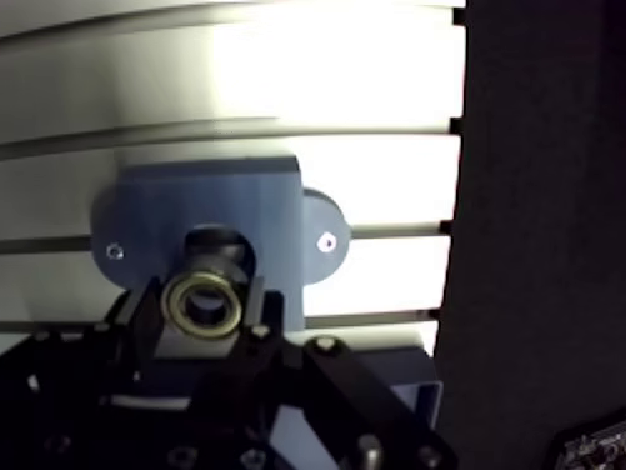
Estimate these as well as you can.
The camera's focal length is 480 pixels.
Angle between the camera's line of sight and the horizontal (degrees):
65 degrees
